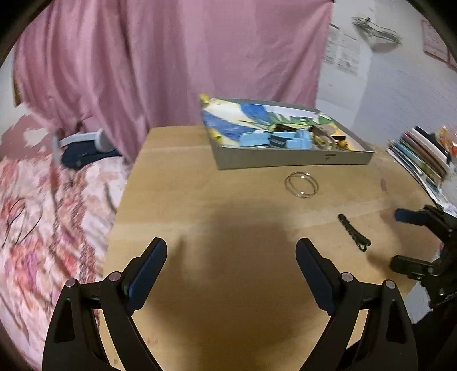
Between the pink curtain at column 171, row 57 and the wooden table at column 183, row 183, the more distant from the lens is the pink curtain.
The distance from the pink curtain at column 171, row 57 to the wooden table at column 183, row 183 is 73 cm.
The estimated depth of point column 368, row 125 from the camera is 89 cm.
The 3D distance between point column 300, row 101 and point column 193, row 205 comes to 91 cm.
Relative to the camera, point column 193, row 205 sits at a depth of 18 cm.
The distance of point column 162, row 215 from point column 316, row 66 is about 99 cm.
